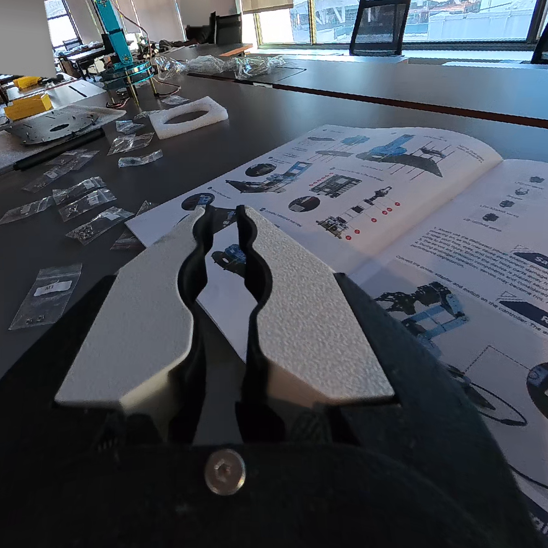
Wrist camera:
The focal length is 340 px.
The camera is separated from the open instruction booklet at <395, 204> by 0.27 metres.
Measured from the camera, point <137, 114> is 0.63 metres away.
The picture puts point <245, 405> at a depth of 0.18 metres.
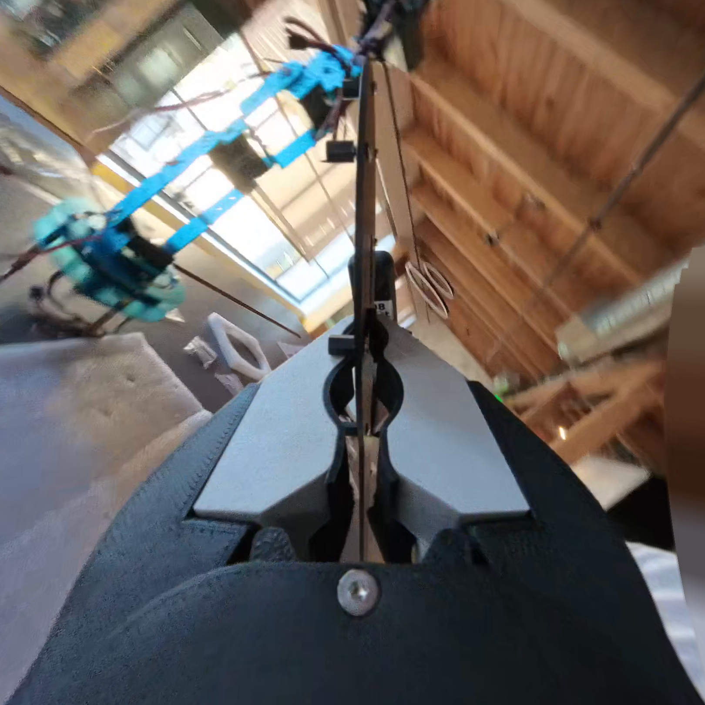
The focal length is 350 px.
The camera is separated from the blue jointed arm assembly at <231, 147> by 0.31 metres.
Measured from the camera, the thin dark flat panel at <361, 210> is 0.11 metres away.
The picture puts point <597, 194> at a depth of 2.82 metres.
